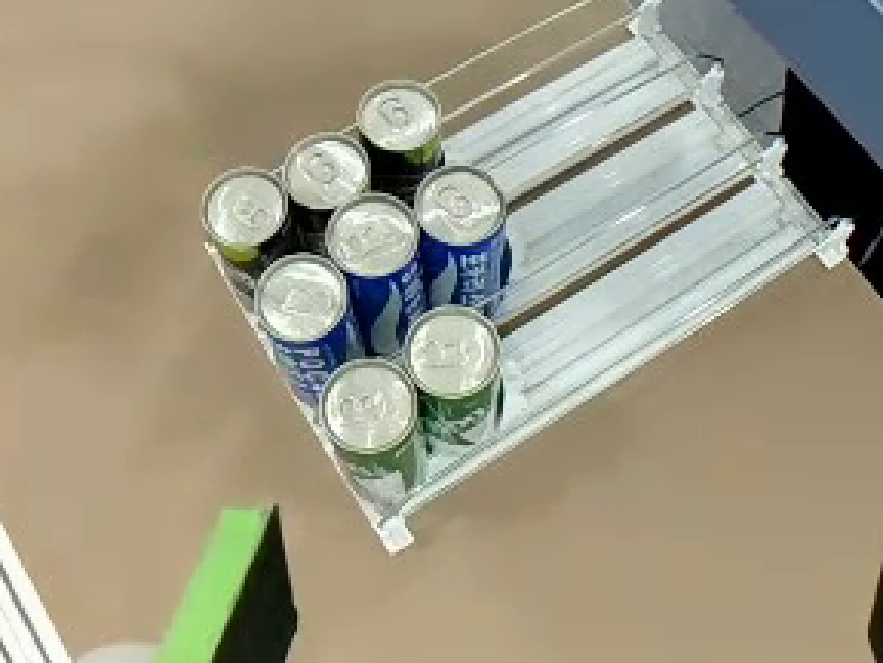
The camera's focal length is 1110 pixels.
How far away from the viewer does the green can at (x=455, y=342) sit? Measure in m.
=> 0.585 m
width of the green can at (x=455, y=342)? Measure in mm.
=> 47 mm
